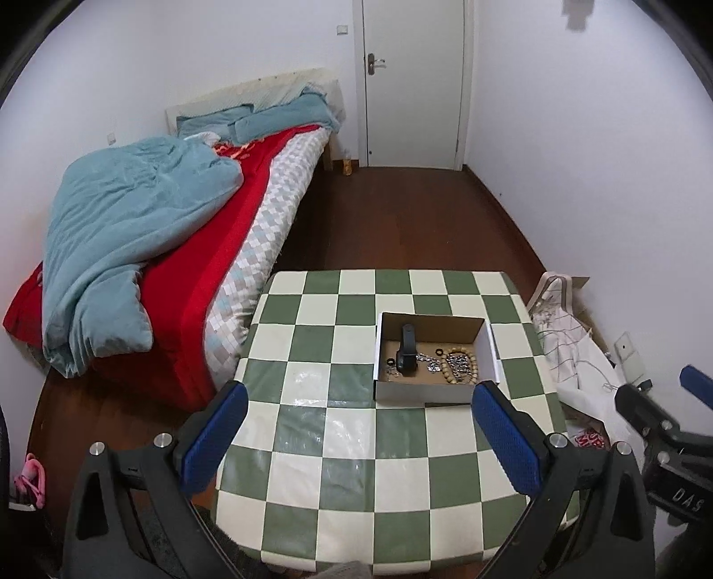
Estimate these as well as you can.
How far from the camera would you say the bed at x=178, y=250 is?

Maybe 60.1 cm.

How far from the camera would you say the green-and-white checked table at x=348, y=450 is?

Maybe 35.1 cm.

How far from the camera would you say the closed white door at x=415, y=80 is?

Maybe 159.4 cm.

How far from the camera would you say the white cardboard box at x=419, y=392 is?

Maybe 36.6 cm.

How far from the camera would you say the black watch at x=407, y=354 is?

Maybe 40.7 cm.

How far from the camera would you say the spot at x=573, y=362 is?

Maybe 66.3 cm.

